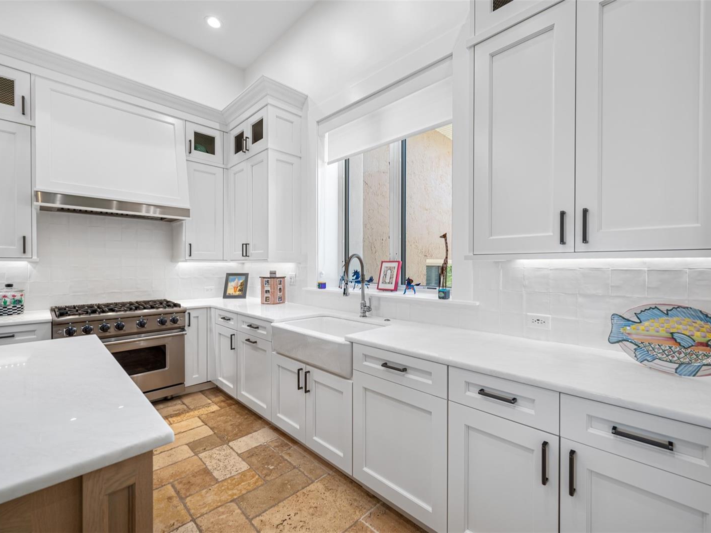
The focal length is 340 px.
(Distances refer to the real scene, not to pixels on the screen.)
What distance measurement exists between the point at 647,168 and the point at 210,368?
3643mm

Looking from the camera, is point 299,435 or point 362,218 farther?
point 362,218

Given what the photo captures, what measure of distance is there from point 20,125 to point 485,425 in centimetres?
379

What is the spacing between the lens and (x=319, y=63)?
3.26 metres

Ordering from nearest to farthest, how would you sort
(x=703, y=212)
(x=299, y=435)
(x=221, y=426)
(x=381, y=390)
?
(x=703, y=212), (x=381, y=390), (x=299, y=435), (x=221, y=426)

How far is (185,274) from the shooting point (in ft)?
12.8

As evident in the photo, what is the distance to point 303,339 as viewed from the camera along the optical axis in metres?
2.17

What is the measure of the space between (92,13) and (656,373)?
5.06 meters

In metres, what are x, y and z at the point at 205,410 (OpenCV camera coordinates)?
(-1.31, 1.28, 3.05)

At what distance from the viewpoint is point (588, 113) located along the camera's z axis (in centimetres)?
133

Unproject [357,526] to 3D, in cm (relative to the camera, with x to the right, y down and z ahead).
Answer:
(1, 130, 169)

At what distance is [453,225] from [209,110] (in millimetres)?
3013

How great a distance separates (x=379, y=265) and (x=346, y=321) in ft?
2.24

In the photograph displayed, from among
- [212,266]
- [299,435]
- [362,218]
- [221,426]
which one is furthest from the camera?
[212,266]

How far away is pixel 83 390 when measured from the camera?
104 cm

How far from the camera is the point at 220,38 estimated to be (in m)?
3.82

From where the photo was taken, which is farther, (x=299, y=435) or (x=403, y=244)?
(x=403, y=244)

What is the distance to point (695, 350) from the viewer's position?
45.4 inches

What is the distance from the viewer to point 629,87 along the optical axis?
4.04ft

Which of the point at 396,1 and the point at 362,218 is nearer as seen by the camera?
the point at 396,1

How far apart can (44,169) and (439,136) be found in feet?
10.2

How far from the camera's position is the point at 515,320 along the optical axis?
185 cm

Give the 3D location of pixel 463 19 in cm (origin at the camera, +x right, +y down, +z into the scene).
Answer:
(68, -154, 208)
